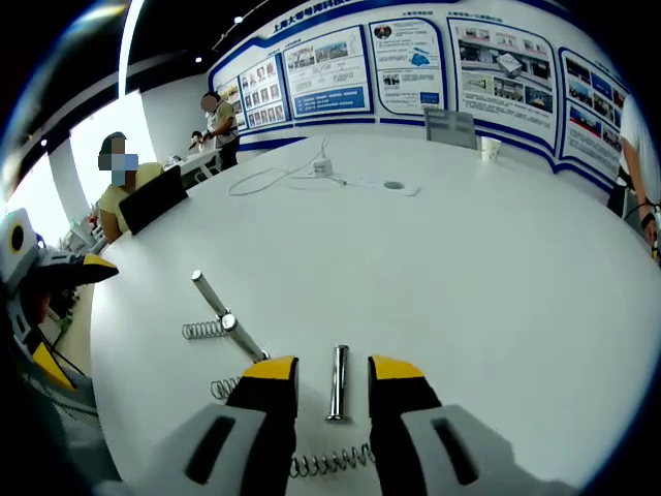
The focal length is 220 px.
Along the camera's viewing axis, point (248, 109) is 2.81 metres out.
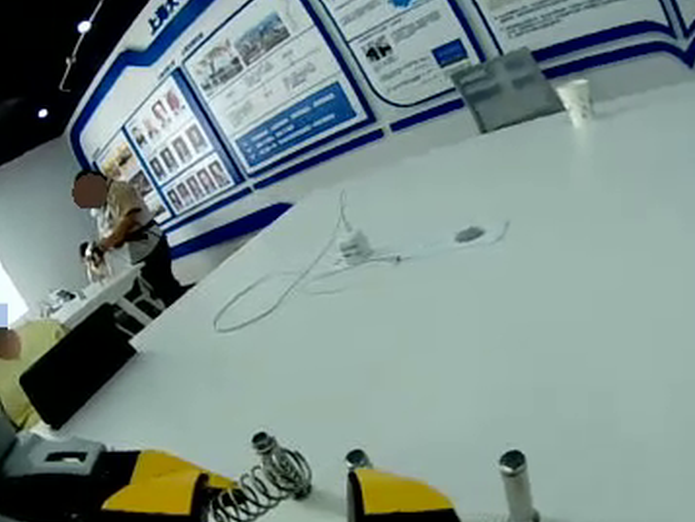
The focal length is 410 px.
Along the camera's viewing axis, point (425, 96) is 2.12 metres out.
